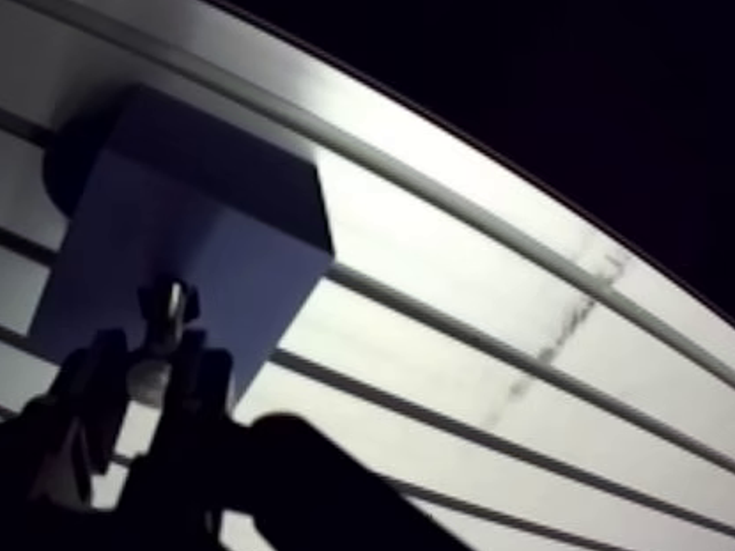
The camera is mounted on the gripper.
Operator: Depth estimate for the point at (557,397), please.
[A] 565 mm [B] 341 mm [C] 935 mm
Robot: B
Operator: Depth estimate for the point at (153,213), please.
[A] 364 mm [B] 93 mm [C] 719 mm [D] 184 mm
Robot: D
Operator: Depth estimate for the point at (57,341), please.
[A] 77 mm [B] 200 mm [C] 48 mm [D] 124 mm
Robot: B
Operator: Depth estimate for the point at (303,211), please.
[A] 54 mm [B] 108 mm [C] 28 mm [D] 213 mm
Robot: D
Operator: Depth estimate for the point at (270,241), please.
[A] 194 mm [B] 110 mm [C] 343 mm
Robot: A
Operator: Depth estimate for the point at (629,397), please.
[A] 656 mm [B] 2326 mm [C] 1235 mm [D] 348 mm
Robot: D
